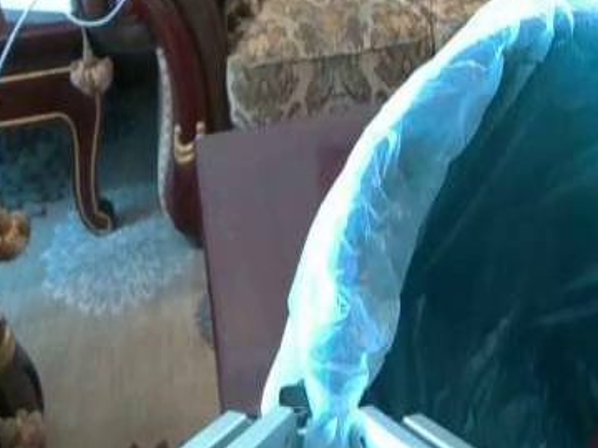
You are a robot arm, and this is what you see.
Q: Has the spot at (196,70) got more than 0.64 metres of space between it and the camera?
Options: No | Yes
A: Yes
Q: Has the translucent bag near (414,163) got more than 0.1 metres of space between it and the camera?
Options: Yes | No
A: Yes
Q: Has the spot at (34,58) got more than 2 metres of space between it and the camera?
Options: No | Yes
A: No
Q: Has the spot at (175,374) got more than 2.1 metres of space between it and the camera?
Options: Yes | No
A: No
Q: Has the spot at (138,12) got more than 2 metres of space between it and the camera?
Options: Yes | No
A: No
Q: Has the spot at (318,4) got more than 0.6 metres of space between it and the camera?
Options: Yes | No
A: Yes
